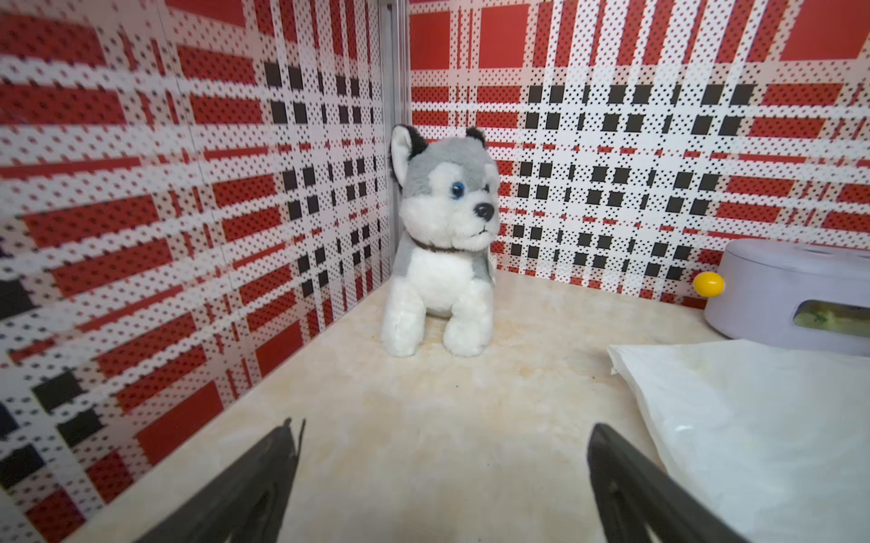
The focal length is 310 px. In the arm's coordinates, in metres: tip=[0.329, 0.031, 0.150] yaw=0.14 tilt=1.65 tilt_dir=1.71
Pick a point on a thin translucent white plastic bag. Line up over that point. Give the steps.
Thin translucent white plastic bag: pixel (756, 415)
Where the gripper would land: below the picture
Gap right in the picture ≈ 0.254 m
Gap up in the picture ≈ 0.113 m
Picture right, in the arm's axes = (cos(yaw), sin(yaw)) = (cos(0.14), sin(0.14)) = (0.990, 0.140)
Picture up, in the arm's axes = (-sin(yaw), cos(yaw)) = (-0.140, 0.990)
Move = gap right × picture right + gap up × picture up = 0.254 × (0.990, 0.140) + 0.113 × (-0.140, 0.990) = (0.236, 0.147) m
Target = tip + move = (0.329, 0.031) + (0.236, 0.147) = (0.565, 0.178) m
Length of the move = √(0.236² + 0.147²) = 0.278 m
Lined up to begin with (within 0.02 m)? 0.278 ≥ 0.02, so no
